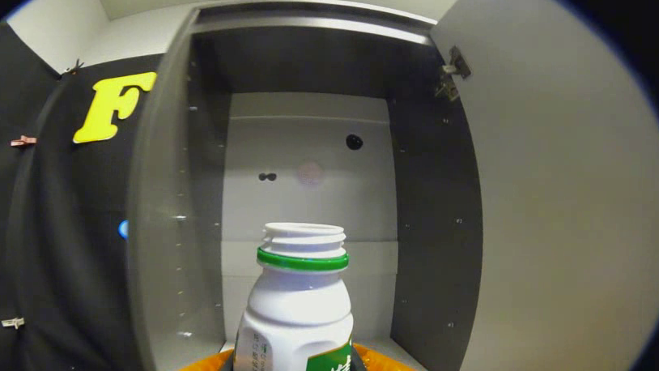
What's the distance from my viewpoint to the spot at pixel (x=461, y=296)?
27.7 centimeters

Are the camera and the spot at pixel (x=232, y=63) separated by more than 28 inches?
no

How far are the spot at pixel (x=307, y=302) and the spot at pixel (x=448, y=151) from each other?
34.2 centimeters

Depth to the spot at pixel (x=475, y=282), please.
25.7 centimeters

